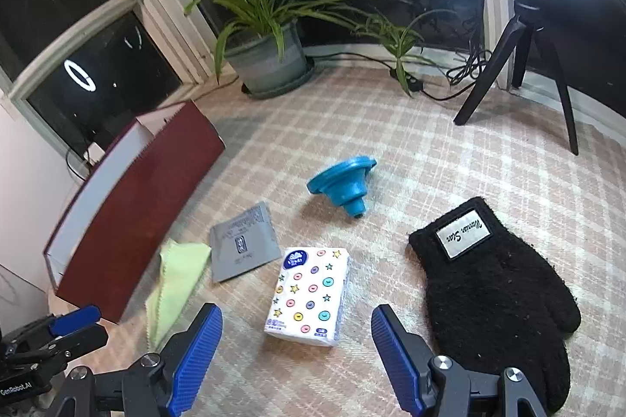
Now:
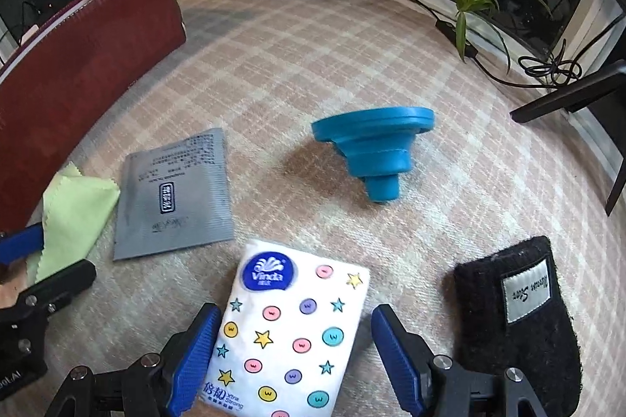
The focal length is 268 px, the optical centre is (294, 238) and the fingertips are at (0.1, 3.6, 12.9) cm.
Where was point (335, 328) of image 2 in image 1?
[329, 277]
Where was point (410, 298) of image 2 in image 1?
[384, 263]
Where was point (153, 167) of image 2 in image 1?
[229, 230]
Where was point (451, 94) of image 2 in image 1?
[402, 130]
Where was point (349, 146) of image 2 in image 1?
[328, 191]
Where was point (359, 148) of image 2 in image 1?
[333, 190]
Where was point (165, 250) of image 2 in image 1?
[243, 272]
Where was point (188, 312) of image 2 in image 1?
[260, 300]
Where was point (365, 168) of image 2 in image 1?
[339, 200]
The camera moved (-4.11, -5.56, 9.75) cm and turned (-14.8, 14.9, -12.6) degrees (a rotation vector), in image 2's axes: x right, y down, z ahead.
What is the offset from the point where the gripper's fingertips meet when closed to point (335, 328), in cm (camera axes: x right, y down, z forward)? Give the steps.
Same point in image 1: (329, 277)
Lens distortion: small
Corrected for the turn = (329, 277) rotated by (14.8, -14.9, 12.6) degrees = (257, 206)
Disparity in y = 206 − 328 = -122 px
Pixels from centre = 206 − 238 = -32 px
Depth = (focal length × move down − pixels from centre × move ahead) / disparity = (268 × (-5.56) − (-32) × 9.75) / (-122) = (-1490.08 − (-312)) / (-122) = -1178.08 / (-122) = 9.7 cm
Right of the camera ≈ 1.5 cm
Down from the camera ≈ 3.4 cm
Offset = (right, down, depth) − fingertips = (1.5, 3.4, 9.7) − (0.1, 3.6, 12.9) = (1.4, -0.2, -3.2) cm
If I closed now, would that point be between the fingertips? maybe
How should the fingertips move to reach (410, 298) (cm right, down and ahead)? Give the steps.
Same point in image 1: (384, 263)
Lens distortion: small
Corrected for the turn = (384, 263) rotated by (14.8, -14.9, 12.6) degrees = (312, 205)
Disparity in x = 312 − 410 = -98 px
Pixels from centre = 312 − 294 = 18 px
Depth = (focal length × move right − pixels from centre × move ahead) / disparity = (268 × (-4.11) − 18 × 9.75) / (-98) = (-1101.48 − 175.5) / (-98) = -1276.98 / (-98) = 13.0 cm
Right of the camera ≈ 6.2 cm
Down from the camera ≈ 3.2 cm
Offset = (right, down, depth) − fingertips = (6.2, 3.2, 13.0) − (0.1, 3.6, 12.9) = (6.1, -0.4, 0.1) cm
If I closed now, would that point be between the fingertips? no
